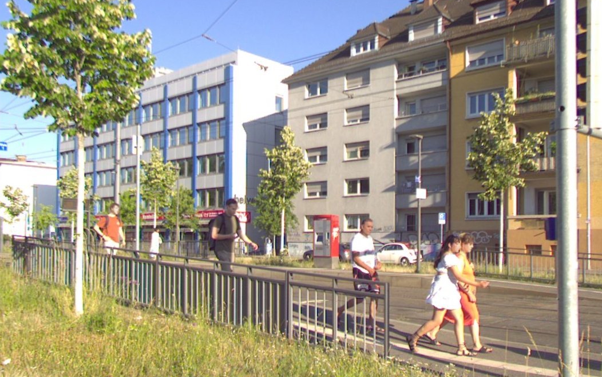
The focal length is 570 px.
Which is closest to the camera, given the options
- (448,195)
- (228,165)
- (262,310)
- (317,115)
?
(262,310)

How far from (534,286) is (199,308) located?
11.0 meters

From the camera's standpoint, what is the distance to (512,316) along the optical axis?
34.4ft

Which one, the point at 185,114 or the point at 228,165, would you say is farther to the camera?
the point at 185,114

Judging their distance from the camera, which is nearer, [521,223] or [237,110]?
[521,223]

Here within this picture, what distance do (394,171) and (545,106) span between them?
12.1 m

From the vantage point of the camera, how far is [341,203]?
4561cm

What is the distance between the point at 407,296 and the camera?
1409cm

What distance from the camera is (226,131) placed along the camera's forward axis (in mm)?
55204

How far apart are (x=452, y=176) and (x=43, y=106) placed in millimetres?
34694

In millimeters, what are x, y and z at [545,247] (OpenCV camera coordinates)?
(13898, 3244, 32467)

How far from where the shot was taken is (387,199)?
4269cm

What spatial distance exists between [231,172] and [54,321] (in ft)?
156

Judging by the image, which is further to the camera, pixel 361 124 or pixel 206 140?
pixel 206 140

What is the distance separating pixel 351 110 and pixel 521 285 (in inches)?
1250

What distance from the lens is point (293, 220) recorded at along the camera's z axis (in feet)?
150

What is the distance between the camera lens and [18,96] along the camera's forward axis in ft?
23.6

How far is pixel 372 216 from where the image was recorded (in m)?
43.6

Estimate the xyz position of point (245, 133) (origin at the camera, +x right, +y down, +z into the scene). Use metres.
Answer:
(-5.50, -5.24, 56.60)

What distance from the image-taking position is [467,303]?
7126mm

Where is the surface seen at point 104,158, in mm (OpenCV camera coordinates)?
(-24587, -3645, 71459)

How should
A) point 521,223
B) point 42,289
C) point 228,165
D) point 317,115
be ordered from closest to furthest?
1. point 42,289
2. point 521,223
3. point 317,115
4. point 228,165

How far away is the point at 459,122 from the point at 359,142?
8.40 metres
